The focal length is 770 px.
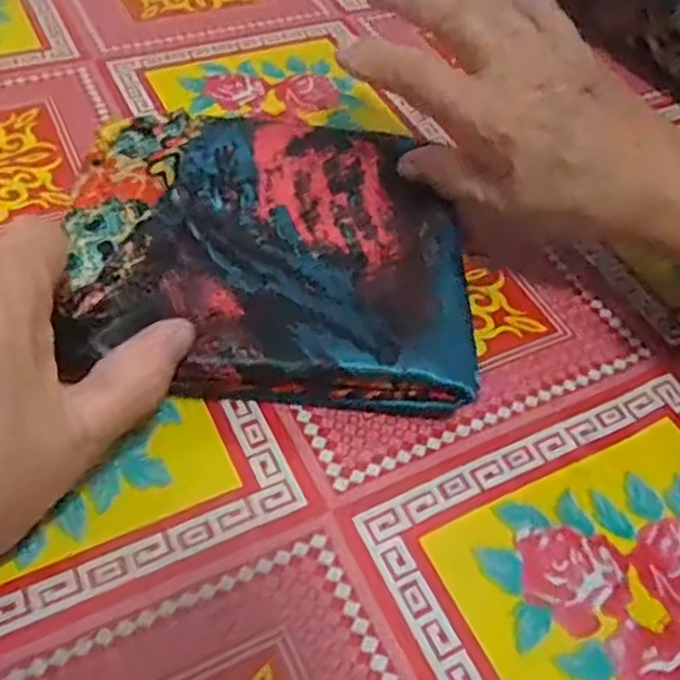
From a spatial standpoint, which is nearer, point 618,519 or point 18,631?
point 18,631

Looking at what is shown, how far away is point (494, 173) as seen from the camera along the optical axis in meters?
0.306

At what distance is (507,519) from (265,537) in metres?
0.085

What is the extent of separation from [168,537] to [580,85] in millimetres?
230

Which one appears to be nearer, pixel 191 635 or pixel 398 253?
pixel 191 635

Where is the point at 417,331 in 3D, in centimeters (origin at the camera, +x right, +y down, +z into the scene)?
(3.0, -0.5, 29.0)

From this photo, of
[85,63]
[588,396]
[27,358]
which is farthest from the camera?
[85,63]

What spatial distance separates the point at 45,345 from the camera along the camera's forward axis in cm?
22.6

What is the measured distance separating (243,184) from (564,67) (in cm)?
14.2

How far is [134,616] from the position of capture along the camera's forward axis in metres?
0.245

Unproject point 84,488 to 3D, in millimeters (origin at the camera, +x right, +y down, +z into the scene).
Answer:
(-88, 50, 268)

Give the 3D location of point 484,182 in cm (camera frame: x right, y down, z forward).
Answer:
(5.9, -6.6, 31.1)

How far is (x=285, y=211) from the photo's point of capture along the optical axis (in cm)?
33.2

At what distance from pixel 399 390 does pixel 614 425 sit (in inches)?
3.46

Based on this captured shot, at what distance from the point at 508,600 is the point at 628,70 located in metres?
0.338

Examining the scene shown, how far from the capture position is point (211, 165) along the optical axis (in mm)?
334

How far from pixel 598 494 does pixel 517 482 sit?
0.030 metres

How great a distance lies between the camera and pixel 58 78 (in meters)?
0.407

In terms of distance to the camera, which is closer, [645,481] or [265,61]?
[645,481]

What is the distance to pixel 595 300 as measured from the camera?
341 mm

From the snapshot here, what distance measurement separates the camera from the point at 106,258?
0.991 ft

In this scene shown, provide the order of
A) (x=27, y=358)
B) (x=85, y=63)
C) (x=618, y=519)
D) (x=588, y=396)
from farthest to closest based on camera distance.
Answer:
(x=85, y=63), (x=588, y=396), (x=618, y=519), (x=27, y=358)

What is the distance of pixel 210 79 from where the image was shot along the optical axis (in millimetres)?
416
